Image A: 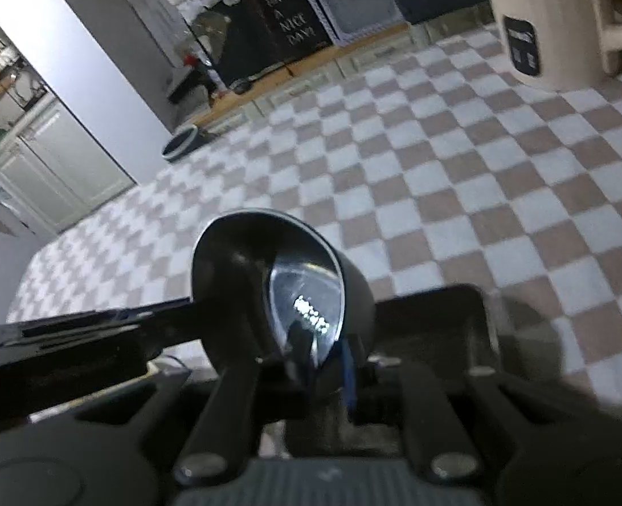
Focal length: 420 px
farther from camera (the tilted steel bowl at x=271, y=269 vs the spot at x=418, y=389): tilted steel bowl at x=271, y=269
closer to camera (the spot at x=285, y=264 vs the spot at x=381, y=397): spot at x=381, y=397
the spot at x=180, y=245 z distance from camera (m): 0.510
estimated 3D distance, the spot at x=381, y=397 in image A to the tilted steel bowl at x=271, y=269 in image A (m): 0.119
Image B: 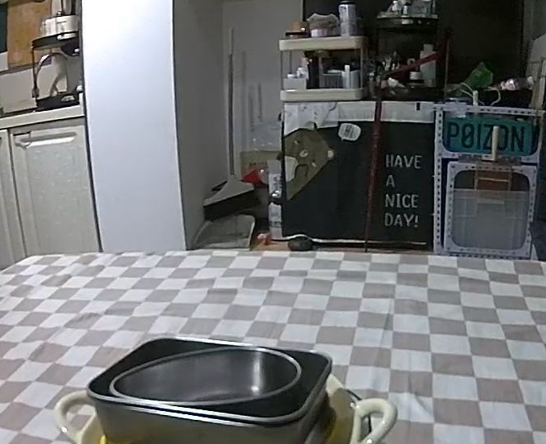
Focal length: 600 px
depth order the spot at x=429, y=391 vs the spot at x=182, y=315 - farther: spot at x=182, y=315
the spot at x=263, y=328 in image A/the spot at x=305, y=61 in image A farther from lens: spot at x=305, y=61 in image A
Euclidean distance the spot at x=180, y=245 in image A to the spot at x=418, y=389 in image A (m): 0.469
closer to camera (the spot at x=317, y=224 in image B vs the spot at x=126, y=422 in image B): spot at x=126, y=422 in image B
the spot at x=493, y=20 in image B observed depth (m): 2.306
